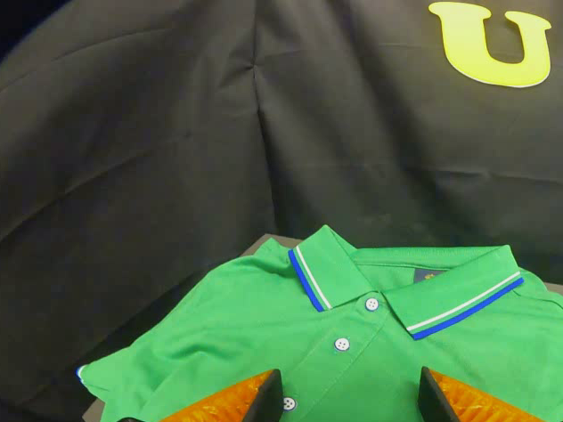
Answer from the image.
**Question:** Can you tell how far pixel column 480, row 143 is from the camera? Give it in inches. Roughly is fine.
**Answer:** 22 inches

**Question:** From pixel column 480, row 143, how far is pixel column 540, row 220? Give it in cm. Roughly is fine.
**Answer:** 29 centimeters

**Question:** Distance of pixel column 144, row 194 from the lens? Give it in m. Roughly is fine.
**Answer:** 0.53 meters

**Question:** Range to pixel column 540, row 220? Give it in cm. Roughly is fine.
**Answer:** 52 centimeters

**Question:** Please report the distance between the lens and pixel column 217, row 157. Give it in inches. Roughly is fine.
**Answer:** 26 inches

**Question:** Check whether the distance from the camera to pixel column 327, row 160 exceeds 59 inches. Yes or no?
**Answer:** no

